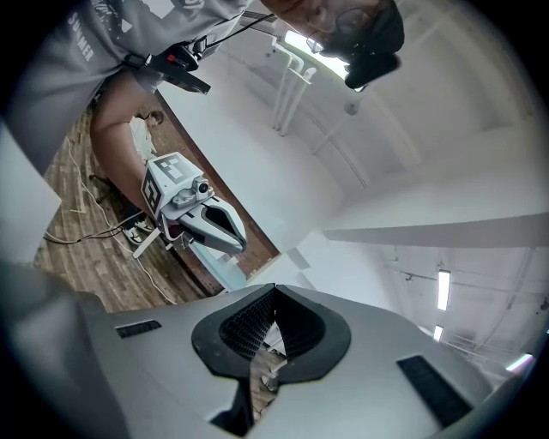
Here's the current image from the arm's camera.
Query: Depth reading at the spot at (x=316, y=249)?
Result: 196 cm
Query: How far does the camera sit from the spot at (x=232, y=180)?
Result: 198 cm
Query: distance from camera to the spot at (x=184, y=227)?
Result: 19 cm
Query: Which one is farther, camera-wise: the spot at (x=298, y=175) or the spot at (x=349, y=222)?
Result: The spot at (x=298, y=175)
Query: Need the farther of the spot at (x=358, y=208) and the spot at (x=378, y=252) from the camera.
Result: The spot at (x=378, y=252)
Query: what's the real distance the spot at (x=298, y=175) to the spot at (x=358, y=208)
Result: 114 cm
Query: How long would a straight line from the spot at (x=316, y=249) to the spot at (x=232, y=180) be?
Result: 172 cm
